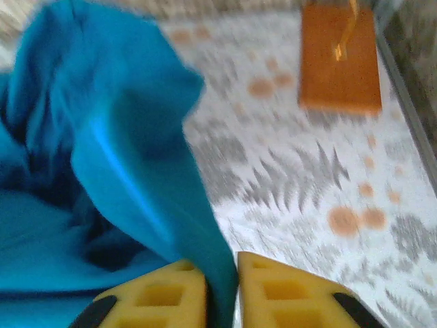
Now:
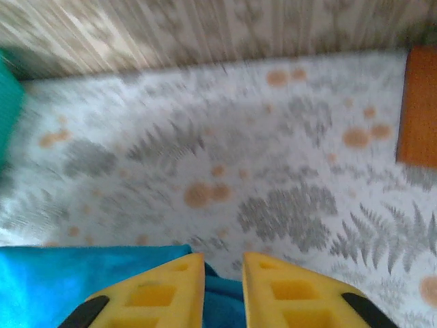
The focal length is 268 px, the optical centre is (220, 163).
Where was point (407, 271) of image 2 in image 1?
[316, 207]
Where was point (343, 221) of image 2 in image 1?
[254, 167]
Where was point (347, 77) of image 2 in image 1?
[250, 33]
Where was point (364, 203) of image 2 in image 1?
[273, 148]
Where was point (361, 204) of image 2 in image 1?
[270, 150]
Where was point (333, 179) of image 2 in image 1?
[241, 128]
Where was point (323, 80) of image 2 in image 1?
[226, 37]
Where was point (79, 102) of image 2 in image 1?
out of view
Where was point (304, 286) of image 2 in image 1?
on the gripper
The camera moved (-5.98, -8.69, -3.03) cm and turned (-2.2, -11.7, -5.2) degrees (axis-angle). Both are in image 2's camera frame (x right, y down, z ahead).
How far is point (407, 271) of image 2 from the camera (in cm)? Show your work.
Match in image 1: (316, 207)
Lens distortion: small
Corrected for the turn = (316, 207) rotated by (2.2, 11.7, 5.2) degrees = (378, 212)
Disparity in y = 212 - 271 = -59 px
Pixels from centre = 212 - 163 = 49 px
Depth = (focal length × move down - pixels from centre × move ahead) / disparity = (268 × (-8.69) - 49 × (-3.03)) / (-59) = (-2328.92 - (-148.47)) / (-59) = -2180.45 / (-59) = 37.0 cm
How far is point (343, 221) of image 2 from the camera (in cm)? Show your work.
Match in image 1: (254, 167)
Lens distortion: small
Corrected for the turn = (254, 167) rotated by (2.2, 11.7, 5.2) degrees = (312, 162)
Disparity in y = 162 - 221 = -59 px
Pixels from centre = 162 - 163 = -1 px
Depth = (focal length × move down - pixels from centre × move ahead) / disparity = (268 × (-8.69) - (-1) × (-3.03)) / (-59) = (-2328.92 - 3.03) / (-59) = -2331.95 / (-59) = 39.5 cm
